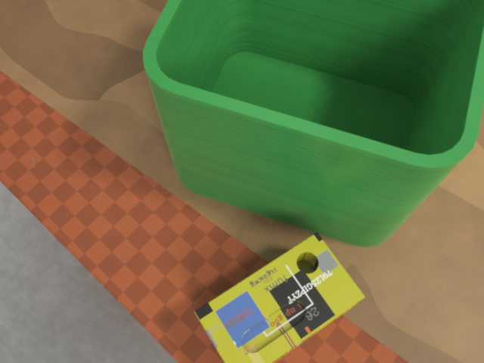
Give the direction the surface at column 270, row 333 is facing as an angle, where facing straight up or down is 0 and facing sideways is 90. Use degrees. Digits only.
0
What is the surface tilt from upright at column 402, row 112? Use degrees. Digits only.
90
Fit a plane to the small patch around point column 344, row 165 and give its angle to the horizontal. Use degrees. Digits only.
90
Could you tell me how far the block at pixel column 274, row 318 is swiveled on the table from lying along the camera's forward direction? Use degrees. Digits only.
57
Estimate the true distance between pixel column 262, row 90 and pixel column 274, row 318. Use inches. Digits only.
7
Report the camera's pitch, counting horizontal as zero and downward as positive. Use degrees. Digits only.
66
